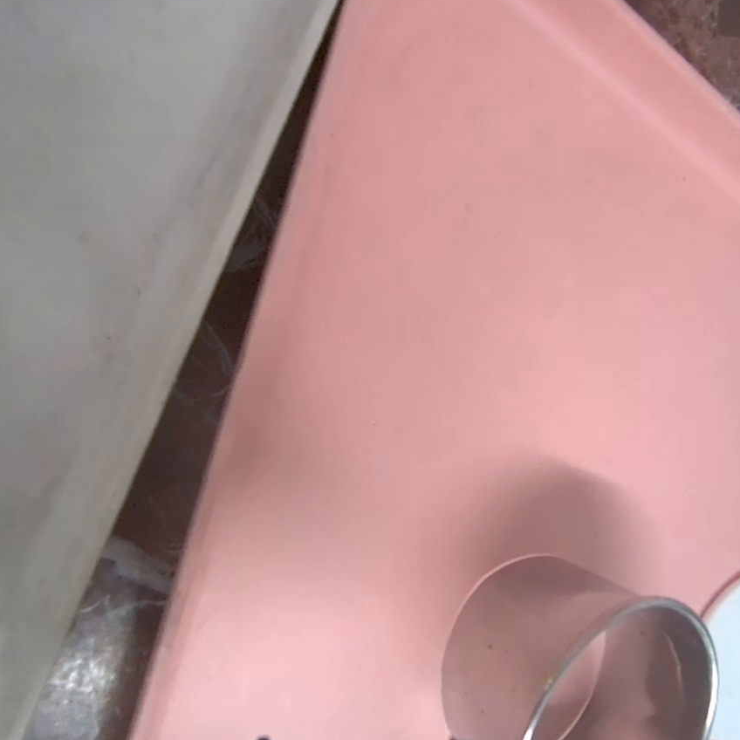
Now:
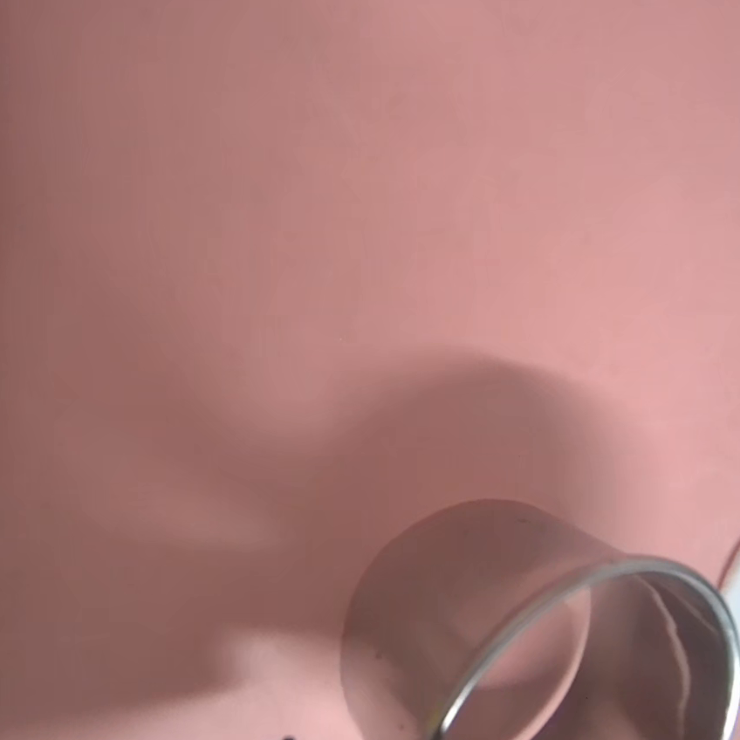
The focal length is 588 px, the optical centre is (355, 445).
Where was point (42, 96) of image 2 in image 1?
[334, 269]
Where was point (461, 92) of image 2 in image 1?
[552, 283]
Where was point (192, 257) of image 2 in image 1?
[393, 367]
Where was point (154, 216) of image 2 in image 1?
[377, 341]
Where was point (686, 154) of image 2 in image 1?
[680, 330]
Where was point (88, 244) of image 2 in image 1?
[340, 354]
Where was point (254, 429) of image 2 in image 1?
[408, 480]
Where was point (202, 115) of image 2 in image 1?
[412, 286]
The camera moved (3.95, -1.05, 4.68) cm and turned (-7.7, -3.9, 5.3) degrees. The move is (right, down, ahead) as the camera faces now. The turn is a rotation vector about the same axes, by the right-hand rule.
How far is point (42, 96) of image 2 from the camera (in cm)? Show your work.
Match in image 1: (334, 269)
Lens distortion: small, but non-square pixels can throw off triangulation
Depth: about 7.4 cm
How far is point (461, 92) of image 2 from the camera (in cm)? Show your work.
Match in image 1: (552, 283)
Lens distortion: small, but non-square pixels can throw off triangulation
Depth: about 9.6 cm
